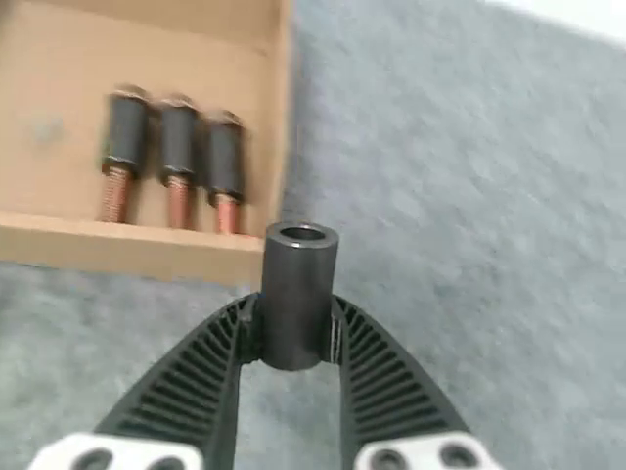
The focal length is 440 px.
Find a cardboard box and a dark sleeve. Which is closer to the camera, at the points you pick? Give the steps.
Cardboard box: at (148, 250), depth: about 16.7 cm
Dark sleeve: at (295, 288), depth: about 11.1 cm
Compare the depths: 11.1 < 16.7
Closer to the camera: dark sleeve
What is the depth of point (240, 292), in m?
0.197
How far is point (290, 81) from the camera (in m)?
0.270
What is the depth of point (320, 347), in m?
0.121
